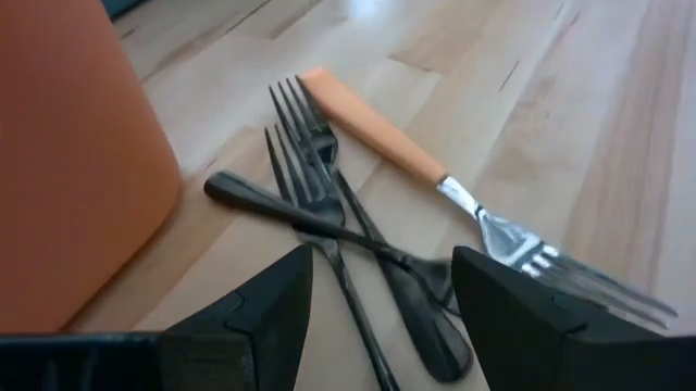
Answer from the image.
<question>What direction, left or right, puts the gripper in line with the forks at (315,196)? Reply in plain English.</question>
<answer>From what I can see, left.</answer>
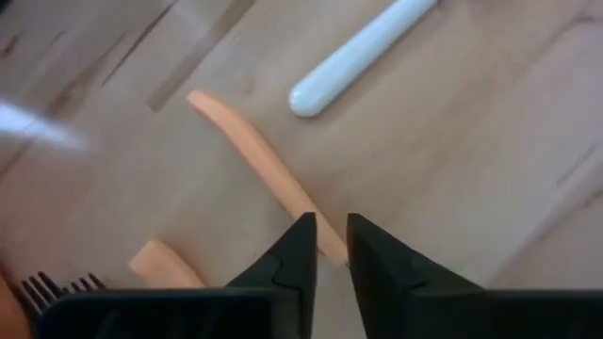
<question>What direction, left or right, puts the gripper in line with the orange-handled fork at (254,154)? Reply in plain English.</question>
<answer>From what I can see, left.</answer>
